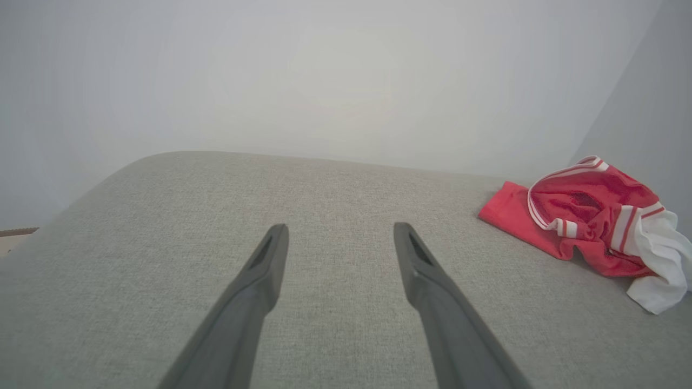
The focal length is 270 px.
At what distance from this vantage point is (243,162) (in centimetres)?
42.2

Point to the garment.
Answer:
(589, 216)

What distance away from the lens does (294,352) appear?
0.612 feet

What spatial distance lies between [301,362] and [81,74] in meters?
0.745

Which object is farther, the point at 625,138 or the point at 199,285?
the point at 625,138

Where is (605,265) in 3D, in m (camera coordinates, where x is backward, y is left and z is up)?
(-0.268, -0.272, -0.062)

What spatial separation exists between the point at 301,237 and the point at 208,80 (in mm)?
479

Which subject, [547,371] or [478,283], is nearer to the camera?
[547,371]

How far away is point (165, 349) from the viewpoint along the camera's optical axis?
0.178 meters

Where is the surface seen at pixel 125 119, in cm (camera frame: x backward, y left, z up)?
(-59.1, 50.5, 19.8)

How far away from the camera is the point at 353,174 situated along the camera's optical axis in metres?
0.416

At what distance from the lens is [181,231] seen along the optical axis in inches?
10.71

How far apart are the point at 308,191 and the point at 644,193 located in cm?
39.2

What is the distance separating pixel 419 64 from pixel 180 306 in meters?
0.591

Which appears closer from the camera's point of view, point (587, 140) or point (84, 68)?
point (84, 68)

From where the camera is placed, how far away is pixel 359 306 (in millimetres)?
218

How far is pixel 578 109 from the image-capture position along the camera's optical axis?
626 millimetres

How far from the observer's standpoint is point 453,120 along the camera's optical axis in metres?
0.626
